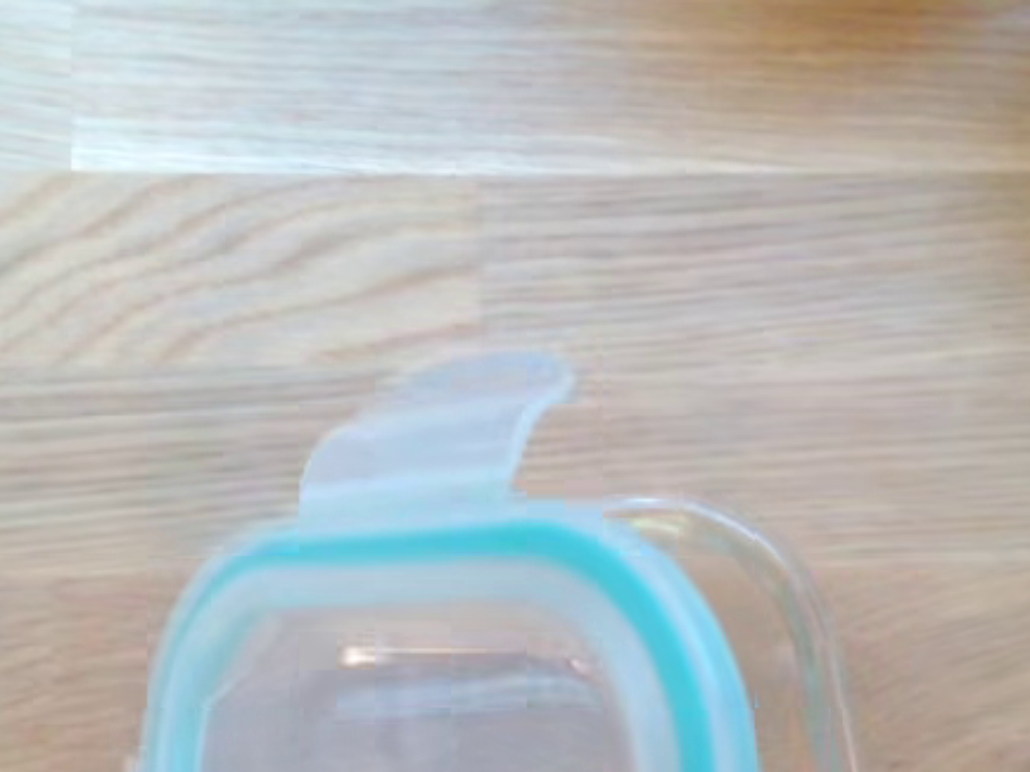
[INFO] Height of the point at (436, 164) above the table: 0.0 centimetres
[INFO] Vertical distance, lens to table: 32.4 centimetres
